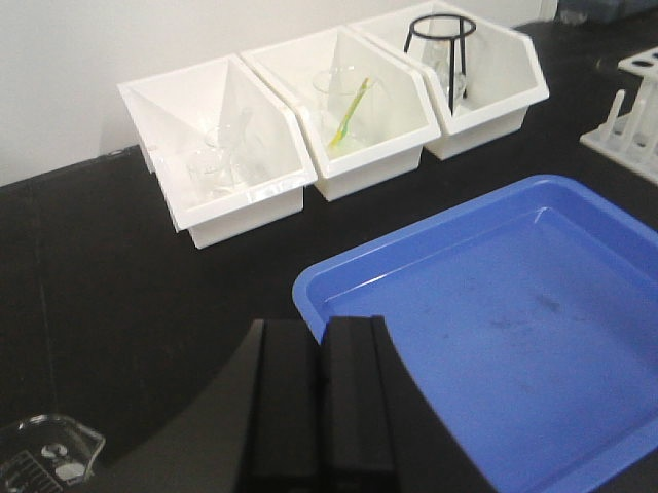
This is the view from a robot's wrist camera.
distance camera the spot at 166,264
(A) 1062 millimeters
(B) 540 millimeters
B
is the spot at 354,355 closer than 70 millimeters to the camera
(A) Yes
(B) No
B
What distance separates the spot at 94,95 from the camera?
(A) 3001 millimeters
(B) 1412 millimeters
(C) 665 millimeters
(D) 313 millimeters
C
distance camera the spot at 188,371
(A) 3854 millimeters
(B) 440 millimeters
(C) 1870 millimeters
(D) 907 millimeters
B
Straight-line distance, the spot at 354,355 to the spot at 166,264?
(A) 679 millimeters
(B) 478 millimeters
B
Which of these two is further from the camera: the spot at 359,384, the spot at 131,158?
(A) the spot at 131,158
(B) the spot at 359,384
A
